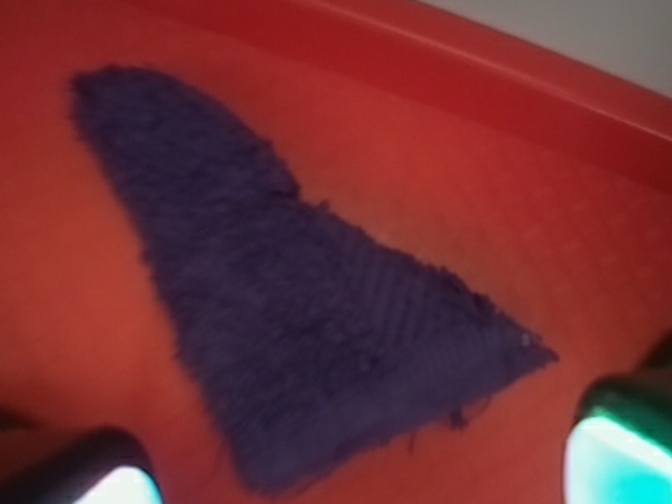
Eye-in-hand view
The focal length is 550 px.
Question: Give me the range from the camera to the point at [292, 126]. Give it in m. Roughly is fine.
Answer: roughly 0.16 m

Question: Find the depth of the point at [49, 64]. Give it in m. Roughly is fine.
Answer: roughly 0.16 m

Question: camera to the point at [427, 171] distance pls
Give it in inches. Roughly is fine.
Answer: roughly 6 in

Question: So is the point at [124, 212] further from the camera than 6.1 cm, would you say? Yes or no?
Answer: yes

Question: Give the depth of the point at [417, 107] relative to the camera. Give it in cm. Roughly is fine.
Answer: roughly 16 cm

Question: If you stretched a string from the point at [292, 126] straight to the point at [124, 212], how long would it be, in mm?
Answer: roughly 51 mm

